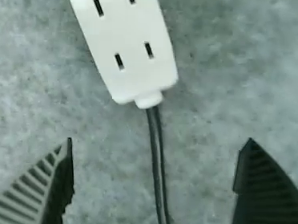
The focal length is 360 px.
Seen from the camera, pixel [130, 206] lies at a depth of 16.7 centimeters.
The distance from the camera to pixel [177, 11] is 12.7 centimeters.
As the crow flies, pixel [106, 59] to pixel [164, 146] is 4.6 centimeters.
